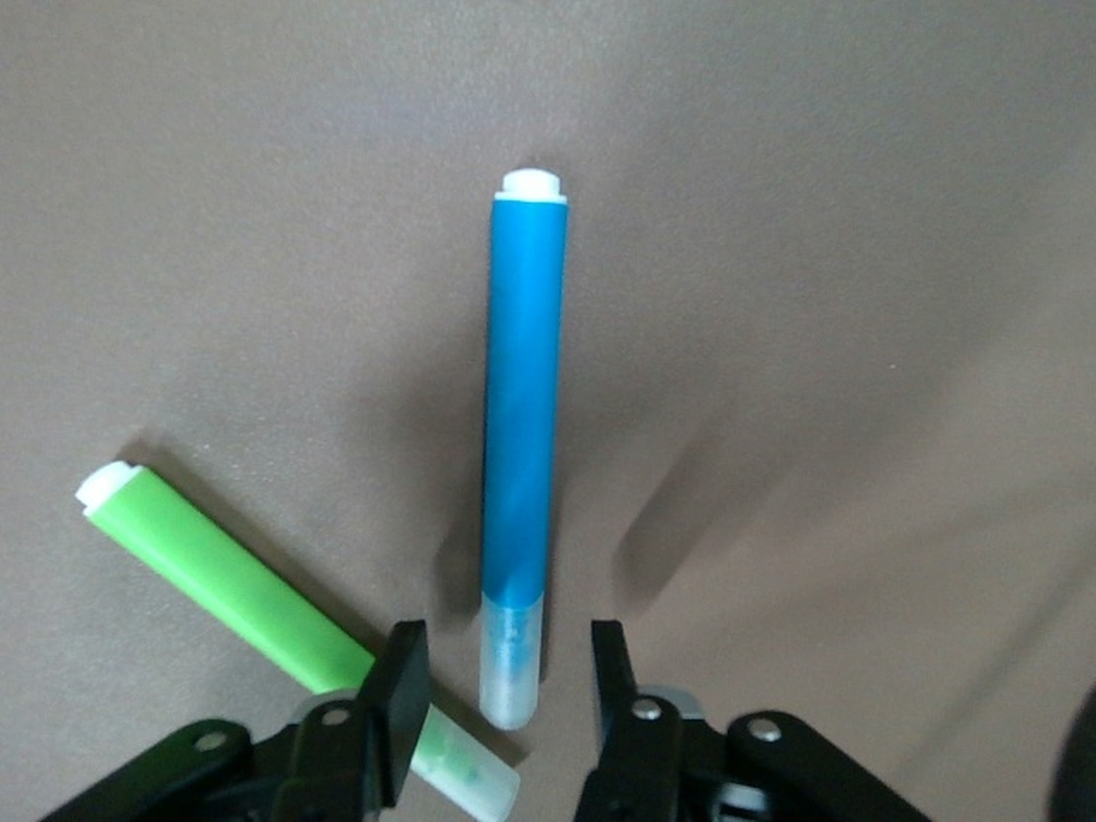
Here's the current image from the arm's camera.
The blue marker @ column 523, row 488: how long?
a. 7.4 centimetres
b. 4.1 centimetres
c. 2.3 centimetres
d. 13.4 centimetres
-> d
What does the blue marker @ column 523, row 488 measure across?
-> 1.6 centimetres
